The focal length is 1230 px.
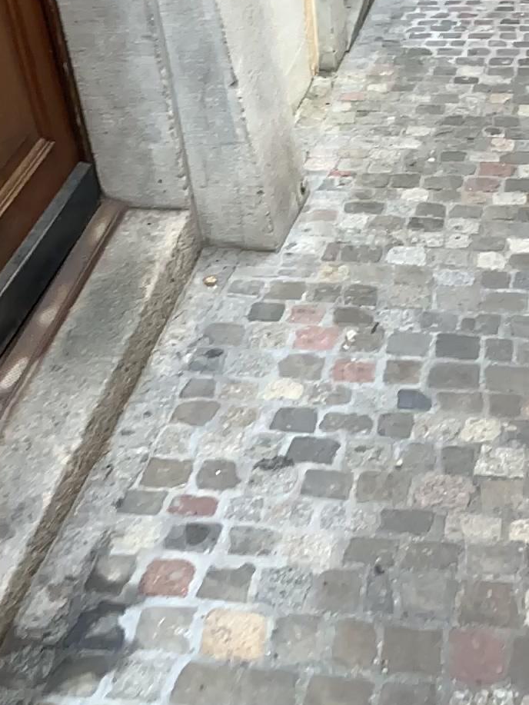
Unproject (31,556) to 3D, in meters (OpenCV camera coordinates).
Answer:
(-0.41, 0.35, 2.23)

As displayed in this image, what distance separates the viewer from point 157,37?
2.84 meters

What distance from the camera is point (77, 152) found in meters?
3.01

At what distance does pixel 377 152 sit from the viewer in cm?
367

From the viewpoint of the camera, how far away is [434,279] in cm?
296

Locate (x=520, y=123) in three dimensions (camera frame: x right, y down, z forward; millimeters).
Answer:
(813, -720, 3811)

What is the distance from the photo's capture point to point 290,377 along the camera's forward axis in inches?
105

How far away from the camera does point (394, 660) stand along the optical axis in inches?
78.3

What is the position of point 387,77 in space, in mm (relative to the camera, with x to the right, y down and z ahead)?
(439, -971, 4263)

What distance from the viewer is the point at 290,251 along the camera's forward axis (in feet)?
10.2

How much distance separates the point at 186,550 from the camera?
2.24m

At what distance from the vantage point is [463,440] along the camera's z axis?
243 centimetres
